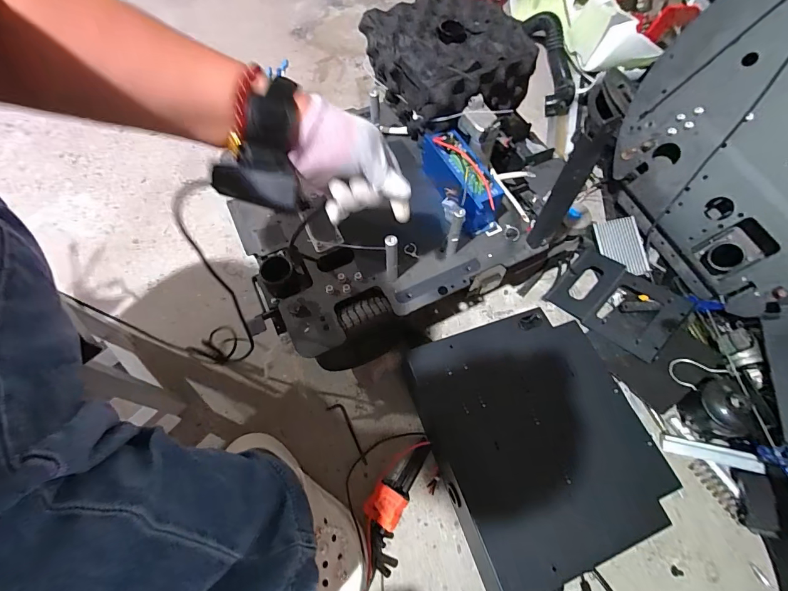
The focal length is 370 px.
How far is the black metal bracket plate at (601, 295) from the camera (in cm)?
67.1
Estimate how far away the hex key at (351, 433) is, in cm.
61.7
